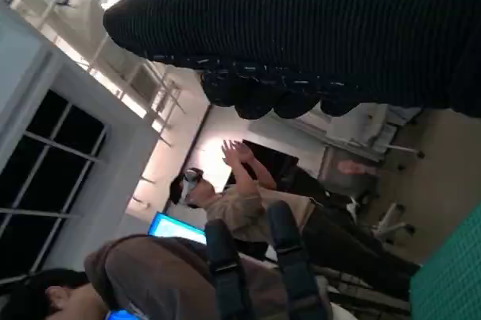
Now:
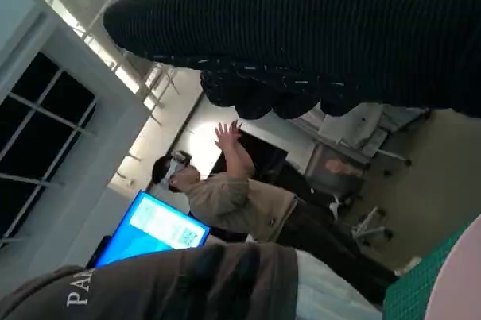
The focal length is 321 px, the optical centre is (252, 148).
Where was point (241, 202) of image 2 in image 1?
[256, 215]
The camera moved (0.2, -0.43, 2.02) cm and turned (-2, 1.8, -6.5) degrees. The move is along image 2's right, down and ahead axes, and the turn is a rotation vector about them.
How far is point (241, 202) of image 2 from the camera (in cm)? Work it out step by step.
In image 1: (256, 215)
Lens distortion: small
Corrected for the turn = (256, 215) rotated by (2, -1.8, 6.5) degrees = (239, 203)
Shift in x = 239 - 241 = -2 px, too small to triangulate
Estimated depth ~ 133.1 cm
